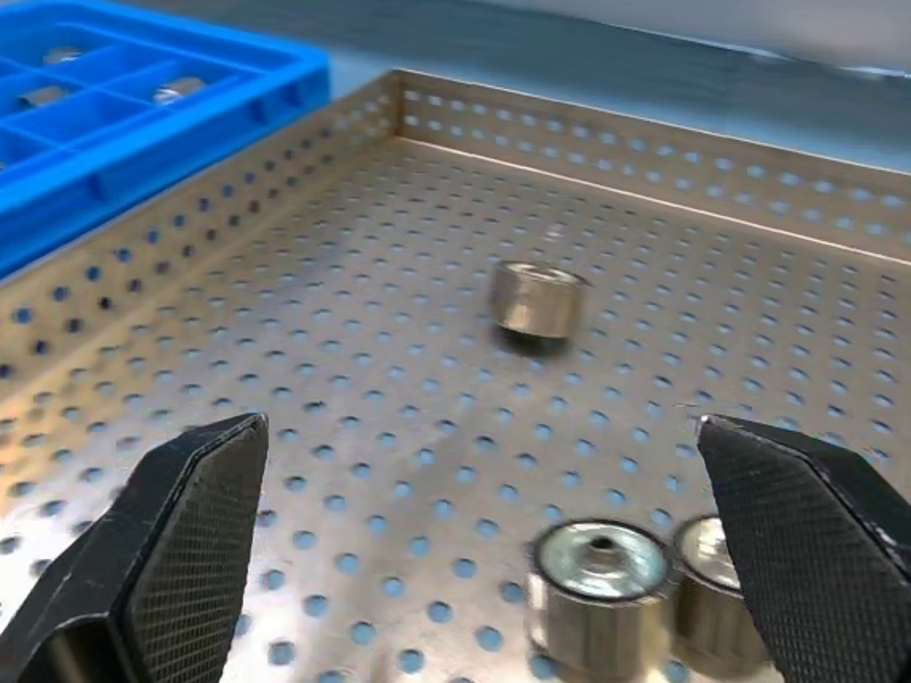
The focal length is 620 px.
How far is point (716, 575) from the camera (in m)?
0.15
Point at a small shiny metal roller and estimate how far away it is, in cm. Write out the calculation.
Location: (600, 578)
Edge pixels: (589, 675), (609, 520)
Size in pixels = sqrt((609 - 589)^2 + (675 - 520)^2) = 156 px
Real size: about 3.7 cm
Distance from the camera = focal length * real size / size in pixels = 620 * 3.7 / 156 = 14.7 cm
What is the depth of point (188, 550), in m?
0.07
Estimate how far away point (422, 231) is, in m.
0.30
